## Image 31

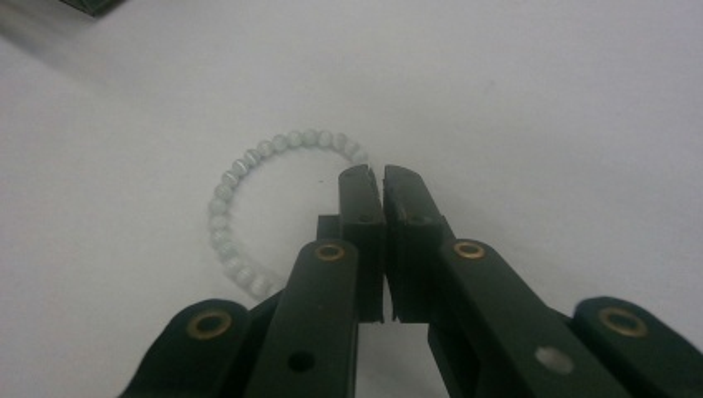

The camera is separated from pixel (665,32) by 6.6 inches.
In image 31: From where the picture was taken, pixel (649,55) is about 6.3 inches away.
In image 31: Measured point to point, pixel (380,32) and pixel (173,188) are 4.4 inches apart.
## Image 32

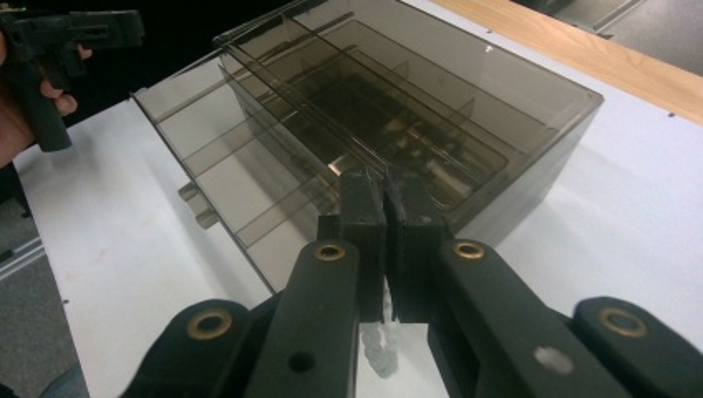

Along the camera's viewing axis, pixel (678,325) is 8.9 inches out.
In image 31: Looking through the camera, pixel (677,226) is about 4.8 inches away.
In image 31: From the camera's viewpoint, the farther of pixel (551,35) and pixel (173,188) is pixel (551,35).
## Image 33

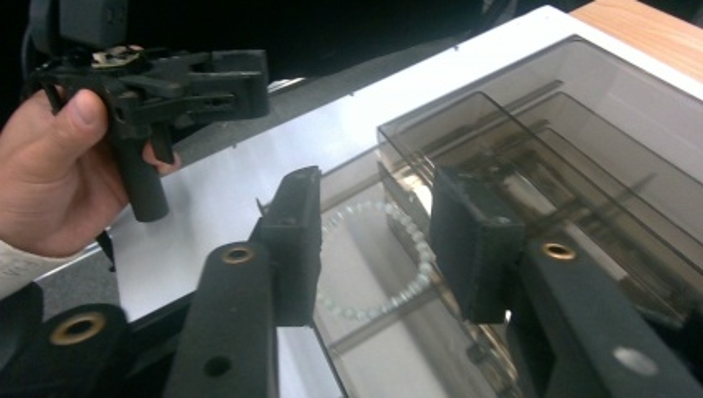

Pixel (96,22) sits 7.8 inches from the camera.
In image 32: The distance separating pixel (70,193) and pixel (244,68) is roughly 8.4 inches.
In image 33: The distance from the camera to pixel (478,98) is 7.6 inches.
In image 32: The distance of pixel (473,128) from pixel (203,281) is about 9.6 inches.
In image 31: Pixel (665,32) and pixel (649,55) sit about 0.8 inches from each other.
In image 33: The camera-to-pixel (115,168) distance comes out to 9.8 inches.
